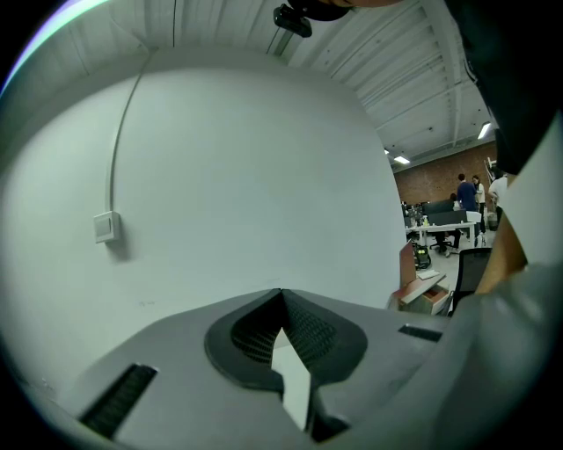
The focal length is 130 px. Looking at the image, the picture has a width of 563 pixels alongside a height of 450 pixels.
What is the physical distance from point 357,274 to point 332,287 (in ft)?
0.709

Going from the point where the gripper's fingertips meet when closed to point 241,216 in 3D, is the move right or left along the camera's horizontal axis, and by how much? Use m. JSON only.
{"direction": "left", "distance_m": 0.148}

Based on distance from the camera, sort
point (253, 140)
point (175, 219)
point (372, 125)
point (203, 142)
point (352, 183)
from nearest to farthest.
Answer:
point (175, 219)
point (203, 142)
point (253, 140)
point (352, 183)
point (372, 125)

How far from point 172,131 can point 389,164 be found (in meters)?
1.743

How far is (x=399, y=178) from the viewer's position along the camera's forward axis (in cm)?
467.5

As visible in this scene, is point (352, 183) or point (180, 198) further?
point (352, 183)

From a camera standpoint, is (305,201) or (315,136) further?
(315,136)

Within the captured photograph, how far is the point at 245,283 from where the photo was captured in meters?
0.428

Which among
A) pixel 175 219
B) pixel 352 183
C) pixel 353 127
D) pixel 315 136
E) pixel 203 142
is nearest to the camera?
pixel 175 219

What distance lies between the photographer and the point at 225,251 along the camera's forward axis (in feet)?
1.355

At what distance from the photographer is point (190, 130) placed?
38.5 cm

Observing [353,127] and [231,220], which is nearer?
[231,220]

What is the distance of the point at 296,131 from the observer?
23.51 inches

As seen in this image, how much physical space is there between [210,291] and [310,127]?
2.978 feet

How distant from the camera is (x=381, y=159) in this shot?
3.366 ft

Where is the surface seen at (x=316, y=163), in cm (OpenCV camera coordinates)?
(17.3, -30.8, 62.5)

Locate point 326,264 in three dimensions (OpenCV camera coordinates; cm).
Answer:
(20.9, 18.4, 58.9)

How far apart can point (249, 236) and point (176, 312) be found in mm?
362

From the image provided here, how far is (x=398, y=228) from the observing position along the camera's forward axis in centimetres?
102.1

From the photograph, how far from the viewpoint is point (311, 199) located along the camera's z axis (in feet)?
1.928

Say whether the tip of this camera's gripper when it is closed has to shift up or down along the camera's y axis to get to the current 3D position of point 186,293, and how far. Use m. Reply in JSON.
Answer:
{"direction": "down", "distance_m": 0.166}

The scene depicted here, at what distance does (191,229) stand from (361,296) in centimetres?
95.2

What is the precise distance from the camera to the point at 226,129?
447 mm

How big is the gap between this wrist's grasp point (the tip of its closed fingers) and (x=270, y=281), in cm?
39.2

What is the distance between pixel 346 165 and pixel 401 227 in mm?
959

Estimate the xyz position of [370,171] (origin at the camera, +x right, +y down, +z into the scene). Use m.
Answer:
(0.685, -0.410, 0.876)

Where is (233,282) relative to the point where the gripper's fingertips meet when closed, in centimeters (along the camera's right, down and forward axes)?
(-17.1, 14.2, 30.2)
